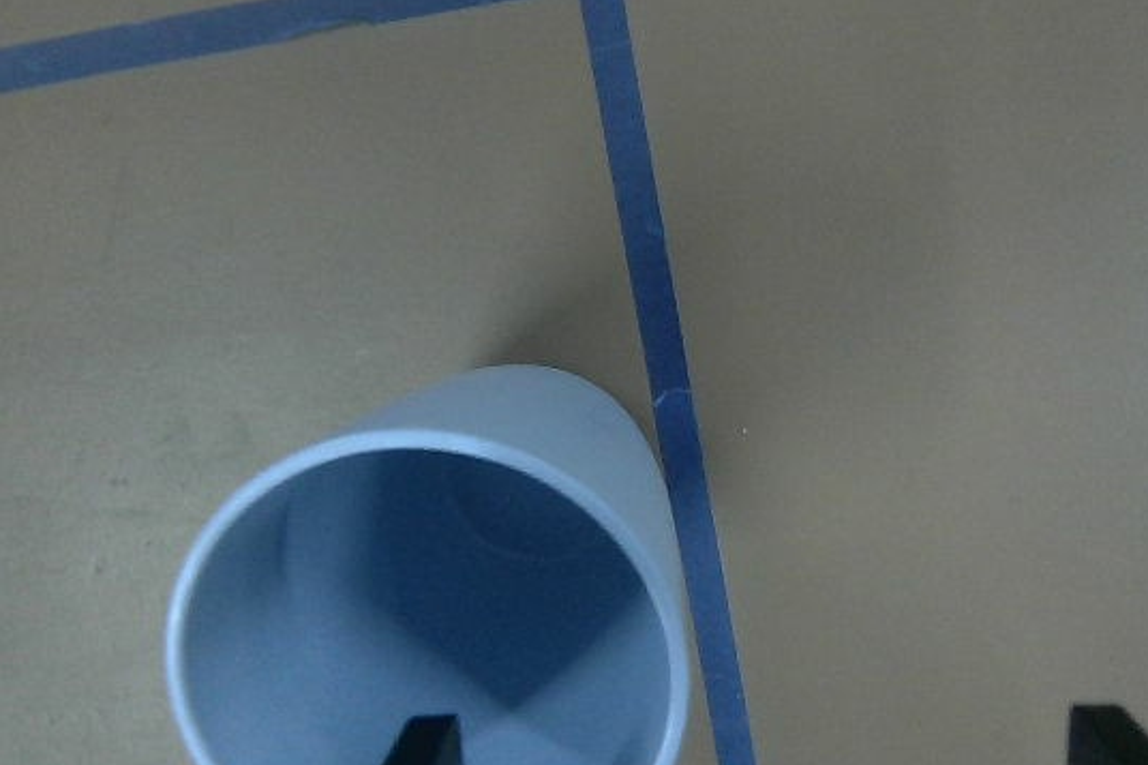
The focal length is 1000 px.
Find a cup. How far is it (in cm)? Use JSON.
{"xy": [463, 556], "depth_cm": 24.6}
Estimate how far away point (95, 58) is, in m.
0.233
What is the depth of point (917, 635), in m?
0.260
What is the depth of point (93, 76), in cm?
23.4
